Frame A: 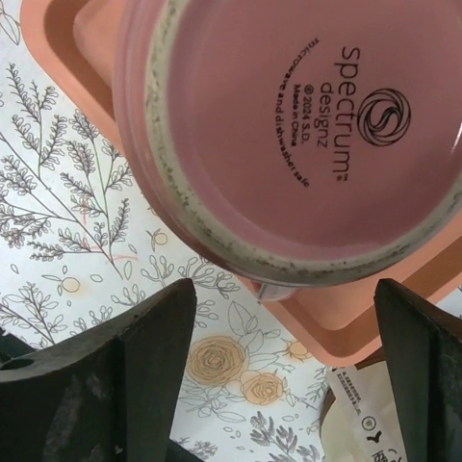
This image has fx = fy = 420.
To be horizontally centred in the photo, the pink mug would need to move left.
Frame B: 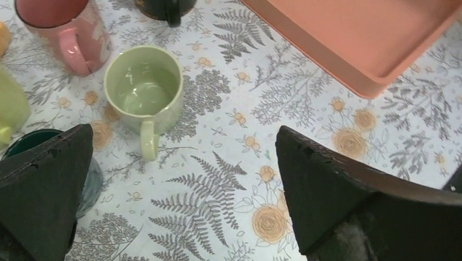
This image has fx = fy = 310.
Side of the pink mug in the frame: left.
